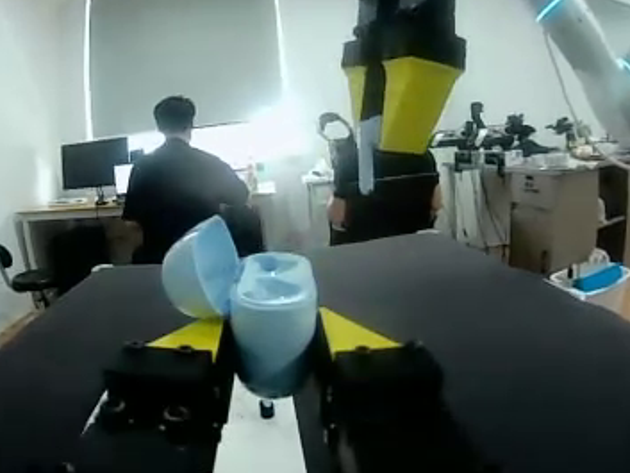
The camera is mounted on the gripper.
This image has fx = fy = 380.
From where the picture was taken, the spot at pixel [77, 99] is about 233 centimetres away.
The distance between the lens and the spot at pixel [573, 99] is 251 centimetres.
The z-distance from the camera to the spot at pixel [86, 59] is 227 centimetres.
